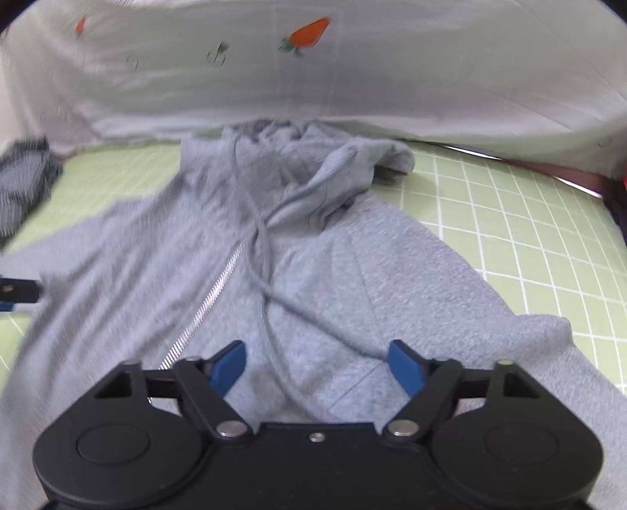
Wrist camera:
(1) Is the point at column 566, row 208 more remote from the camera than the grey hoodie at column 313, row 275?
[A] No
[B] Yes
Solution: B
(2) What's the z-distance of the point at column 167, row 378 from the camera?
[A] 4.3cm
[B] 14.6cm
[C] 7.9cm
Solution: C
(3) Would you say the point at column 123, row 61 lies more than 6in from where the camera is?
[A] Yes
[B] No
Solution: A
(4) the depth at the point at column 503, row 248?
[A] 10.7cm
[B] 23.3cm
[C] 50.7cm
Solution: B
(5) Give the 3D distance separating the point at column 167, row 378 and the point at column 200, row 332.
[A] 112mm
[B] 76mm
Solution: A
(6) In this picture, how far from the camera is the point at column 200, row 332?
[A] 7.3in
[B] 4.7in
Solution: A
